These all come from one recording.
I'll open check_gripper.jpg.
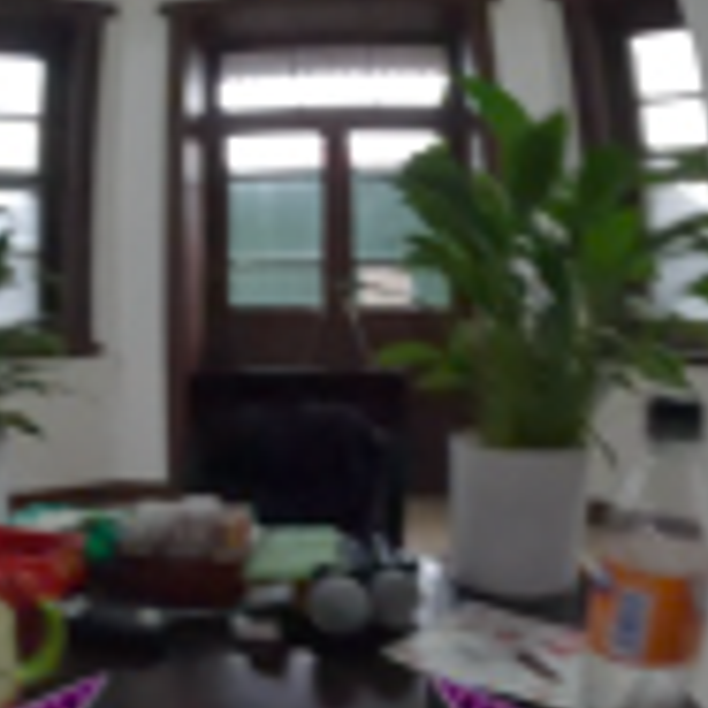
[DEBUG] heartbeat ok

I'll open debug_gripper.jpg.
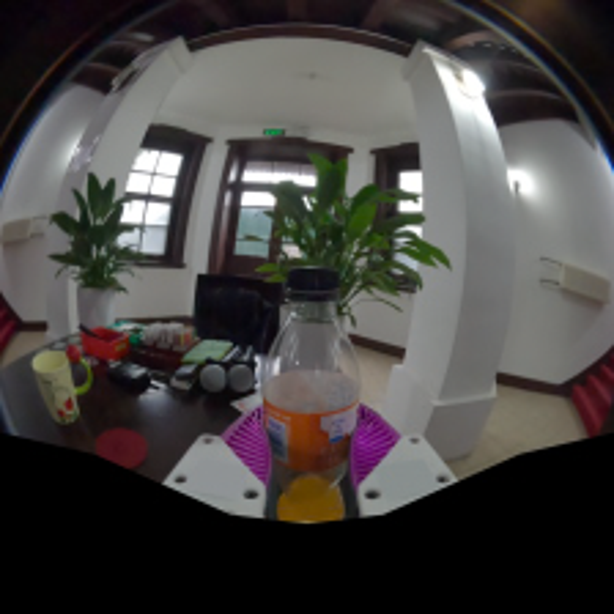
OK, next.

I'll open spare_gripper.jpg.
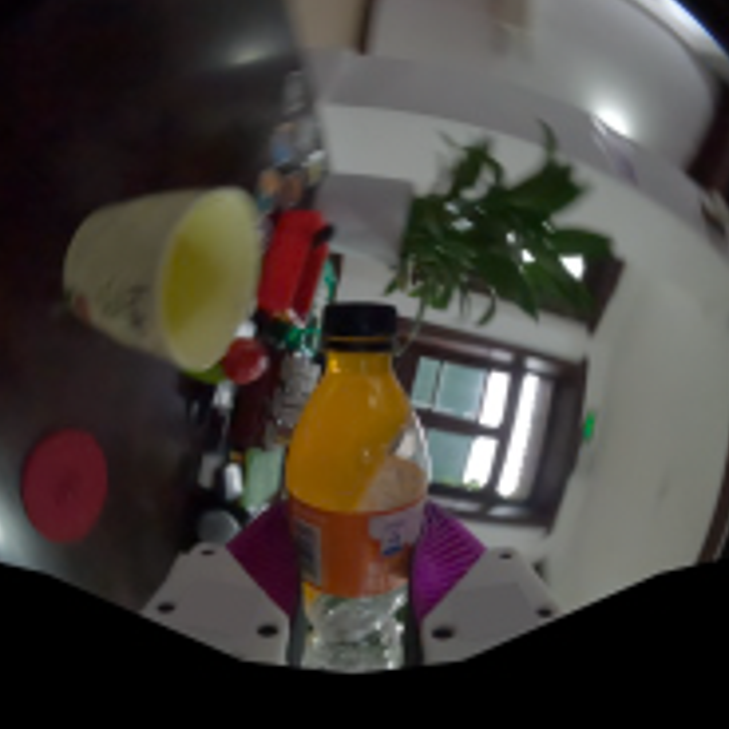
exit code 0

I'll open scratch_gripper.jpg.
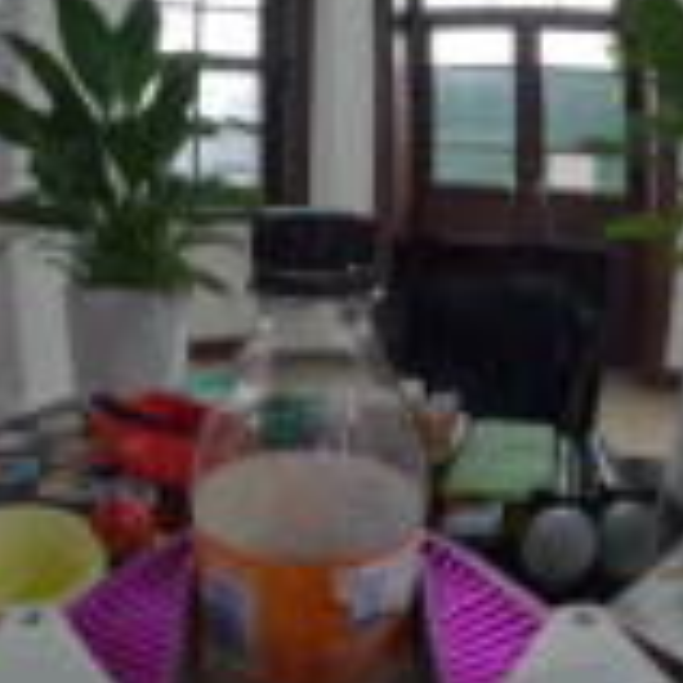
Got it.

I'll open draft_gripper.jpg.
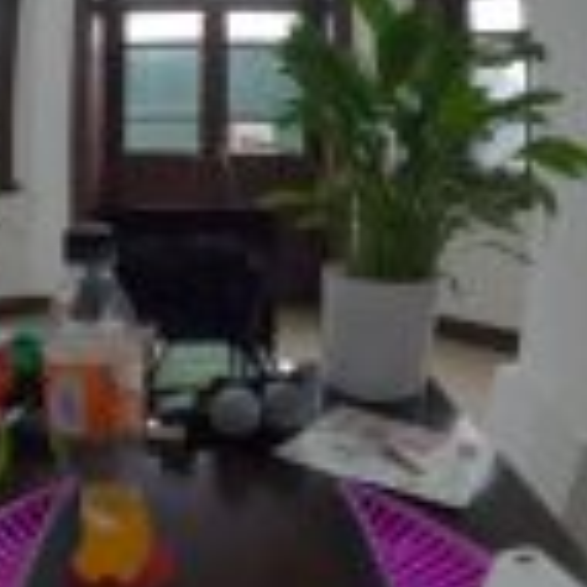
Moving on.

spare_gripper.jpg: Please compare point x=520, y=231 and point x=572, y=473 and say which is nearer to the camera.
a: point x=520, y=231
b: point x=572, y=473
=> a: point x=520, y=231
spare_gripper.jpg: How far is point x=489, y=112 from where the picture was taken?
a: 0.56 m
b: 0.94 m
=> b: 0.94 m
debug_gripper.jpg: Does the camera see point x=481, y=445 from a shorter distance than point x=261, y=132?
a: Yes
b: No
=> a: Yes
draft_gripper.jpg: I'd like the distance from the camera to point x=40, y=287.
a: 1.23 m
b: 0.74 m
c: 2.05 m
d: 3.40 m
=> d: 3.40 m
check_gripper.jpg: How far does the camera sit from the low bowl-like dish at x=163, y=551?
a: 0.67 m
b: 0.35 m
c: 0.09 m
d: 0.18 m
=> a: 0.67 m
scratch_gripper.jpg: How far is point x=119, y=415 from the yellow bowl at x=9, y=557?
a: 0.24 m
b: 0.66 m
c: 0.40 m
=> a: 0.24 m
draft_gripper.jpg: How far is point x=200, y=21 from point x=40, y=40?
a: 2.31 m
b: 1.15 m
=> b: 1.15 m
